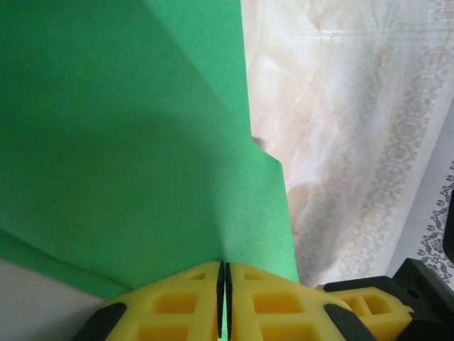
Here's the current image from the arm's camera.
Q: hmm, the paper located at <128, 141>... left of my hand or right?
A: Left
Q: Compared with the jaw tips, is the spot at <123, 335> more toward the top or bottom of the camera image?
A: Bottom
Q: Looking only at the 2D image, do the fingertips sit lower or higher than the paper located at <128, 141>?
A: Lower
